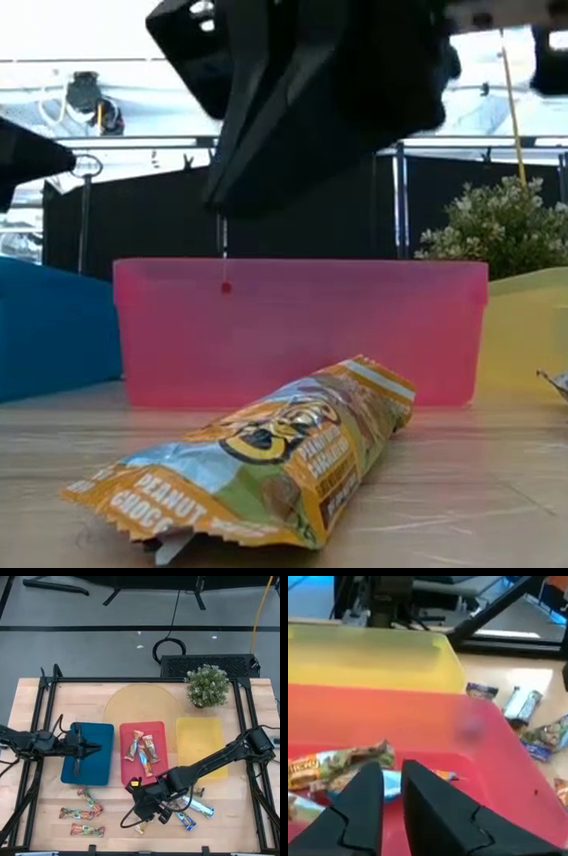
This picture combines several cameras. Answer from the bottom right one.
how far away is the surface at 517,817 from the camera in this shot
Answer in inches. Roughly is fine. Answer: It's about 11in away.
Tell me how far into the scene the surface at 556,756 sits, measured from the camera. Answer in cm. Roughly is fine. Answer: 43cm.
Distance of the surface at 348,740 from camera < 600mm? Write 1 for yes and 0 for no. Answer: 1
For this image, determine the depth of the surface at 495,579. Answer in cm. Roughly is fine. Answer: I'd say 116cm.
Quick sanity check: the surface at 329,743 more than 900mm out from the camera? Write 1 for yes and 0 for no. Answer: 0
